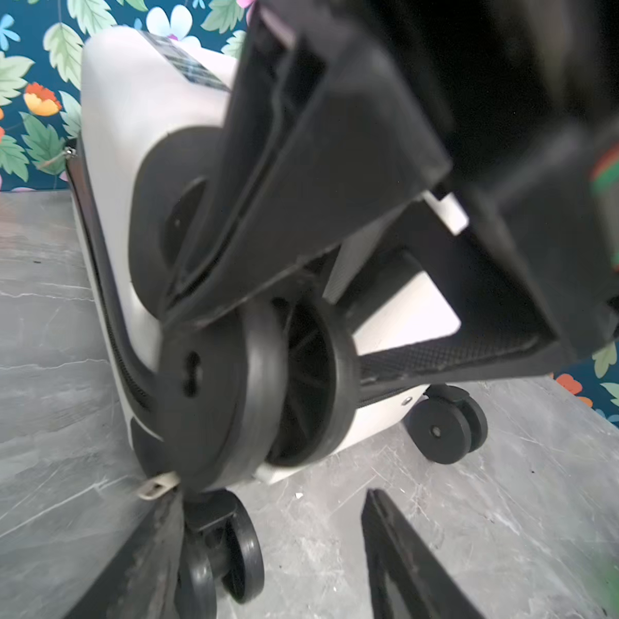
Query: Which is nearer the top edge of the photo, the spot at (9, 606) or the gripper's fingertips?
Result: the gripper's fingertips
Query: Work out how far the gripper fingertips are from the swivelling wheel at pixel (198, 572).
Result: 2.4 cm
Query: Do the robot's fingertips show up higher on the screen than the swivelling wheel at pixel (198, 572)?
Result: yes
